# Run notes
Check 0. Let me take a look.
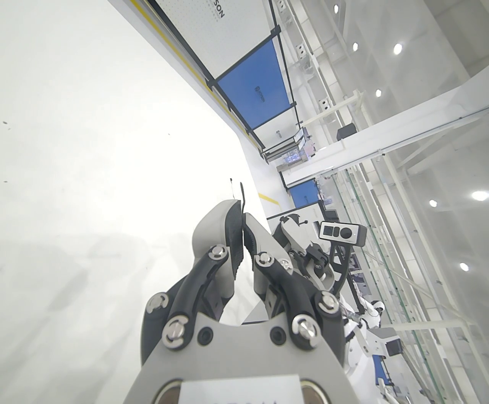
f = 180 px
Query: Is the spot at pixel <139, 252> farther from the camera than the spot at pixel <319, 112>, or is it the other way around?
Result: the spot at pixel <319, 112>
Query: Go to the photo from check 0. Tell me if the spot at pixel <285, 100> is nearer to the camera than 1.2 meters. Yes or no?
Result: no
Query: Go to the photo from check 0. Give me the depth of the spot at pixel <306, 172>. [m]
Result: 3.80 meters
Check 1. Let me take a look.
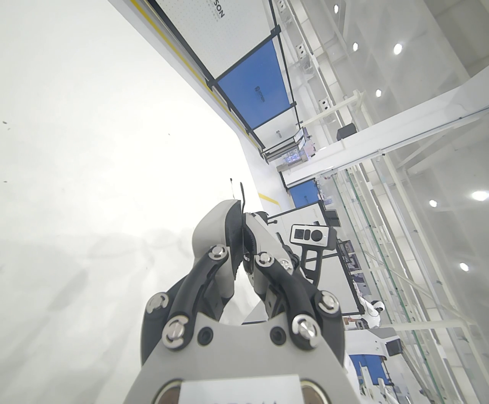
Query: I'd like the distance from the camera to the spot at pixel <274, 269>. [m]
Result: 0.08 meters
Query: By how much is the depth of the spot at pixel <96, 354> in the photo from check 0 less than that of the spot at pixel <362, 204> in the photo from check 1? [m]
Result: 4.31 meters
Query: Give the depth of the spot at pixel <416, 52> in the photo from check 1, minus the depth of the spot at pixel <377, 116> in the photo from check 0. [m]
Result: -1.21 meters
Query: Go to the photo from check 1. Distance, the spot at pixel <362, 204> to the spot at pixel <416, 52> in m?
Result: 3.03 meters
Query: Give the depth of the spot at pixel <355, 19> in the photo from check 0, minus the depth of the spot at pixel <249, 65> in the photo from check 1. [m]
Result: 1.02 meters
